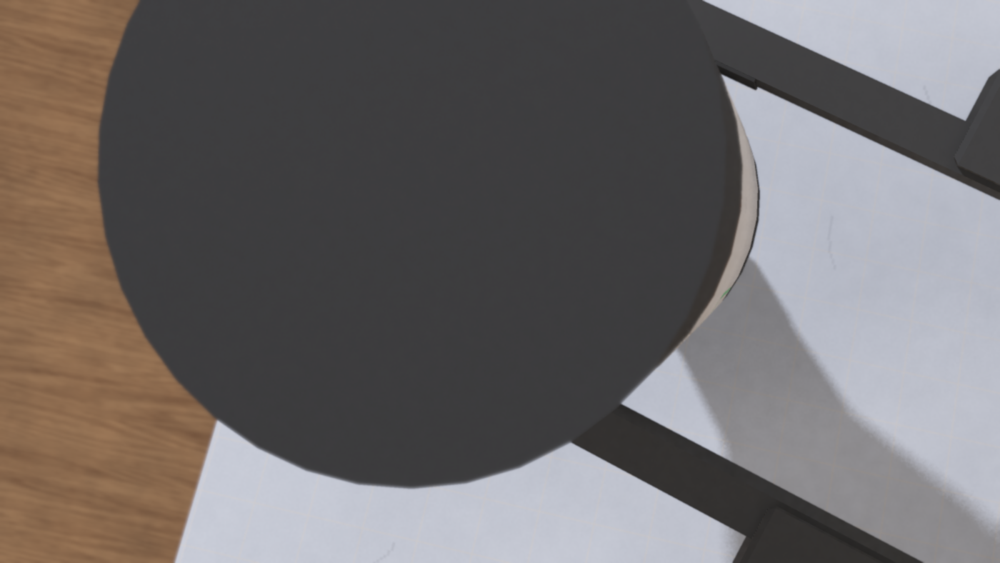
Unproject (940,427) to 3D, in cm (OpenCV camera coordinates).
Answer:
(11.9, 3.9, 35.4)

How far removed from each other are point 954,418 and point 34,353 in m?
1.005

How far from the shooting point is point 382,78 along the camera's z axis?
0.121 metres

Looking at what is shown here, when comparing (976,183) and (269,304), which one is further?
(976,183)

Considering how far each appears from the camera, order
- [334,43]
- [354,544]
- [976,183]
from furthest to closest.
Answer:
[354,544]
[976,183]
[334,43]

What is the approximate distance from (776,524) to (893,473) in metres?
0.144

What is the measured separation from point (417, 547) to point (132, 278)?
0.229 metres

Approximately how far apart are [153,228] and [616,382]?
47 millimetres

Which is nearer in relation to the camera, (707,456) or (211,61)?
(211,61)

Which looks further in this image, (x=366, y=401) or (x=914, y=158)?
(x=914, y=158)

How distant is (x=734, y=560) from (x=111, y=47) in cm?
116.8

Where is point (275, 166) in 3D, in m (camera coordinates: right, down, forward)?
(-0.021, -0.011, 0.123)

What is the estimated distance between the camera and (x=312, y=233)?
123mm

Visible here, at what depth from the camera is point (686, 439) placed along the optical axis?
0.236 meters

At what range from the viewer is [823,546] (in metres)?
0.218

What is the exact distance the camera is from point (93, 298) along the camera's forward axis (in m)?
1.213

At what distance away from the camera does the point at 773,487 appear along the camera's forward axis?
231mm

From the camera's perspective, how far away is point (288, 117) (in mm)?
123

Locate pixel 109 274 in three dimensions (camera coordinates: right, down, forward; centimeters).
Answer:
(-36.2, -0.6, 122.0)

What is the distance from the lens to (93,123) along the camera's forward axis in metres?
1.264

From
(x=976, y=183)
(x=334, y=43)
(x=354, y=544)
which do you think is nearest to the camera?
(x=334, y=43)

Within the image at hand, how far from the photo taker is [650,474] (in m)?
0.226
